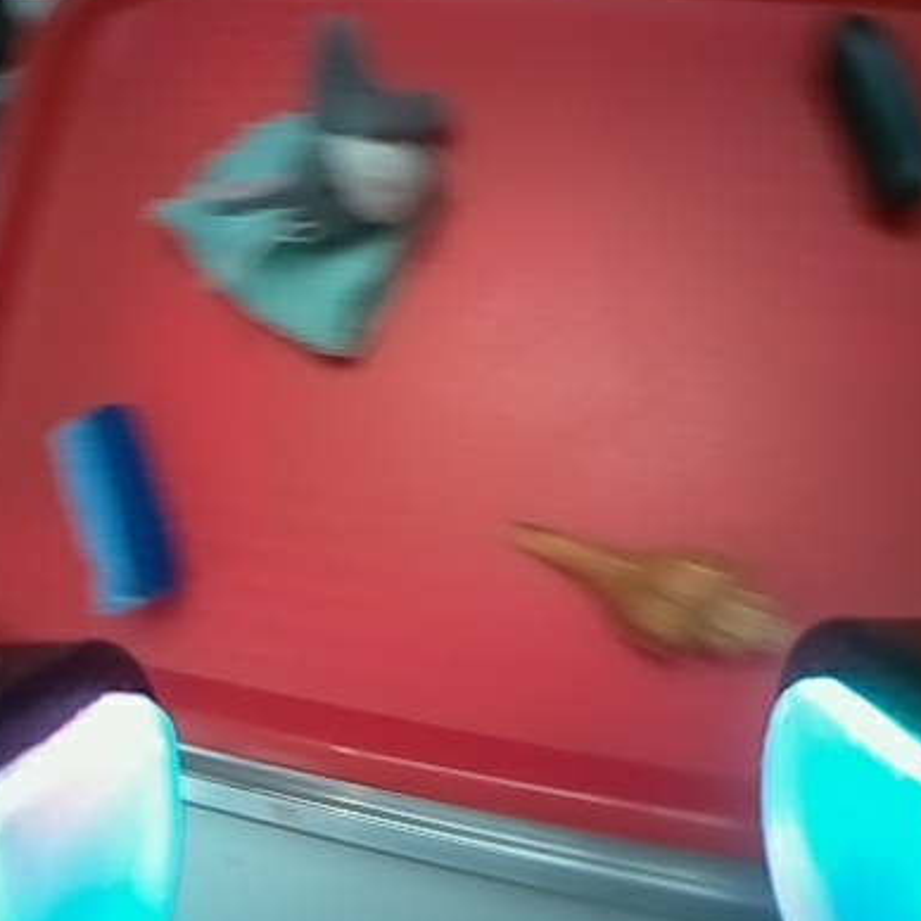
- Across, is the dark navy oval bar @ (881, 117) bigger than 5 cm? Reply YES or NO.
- NO
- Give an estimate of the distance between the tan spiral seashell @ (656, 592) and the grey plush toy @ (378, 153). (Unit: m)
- 0.200 m
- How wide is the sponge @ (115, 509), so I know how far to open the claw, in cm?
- 3.2 cm
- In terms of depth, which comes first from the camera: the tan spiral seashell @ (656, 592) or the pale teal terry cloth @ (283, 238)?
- the tan spiral seashell
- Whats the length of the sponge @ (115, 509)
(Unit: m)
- 0.079 m
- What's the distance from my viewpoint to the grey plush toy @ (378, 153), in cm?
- 31.3 cm
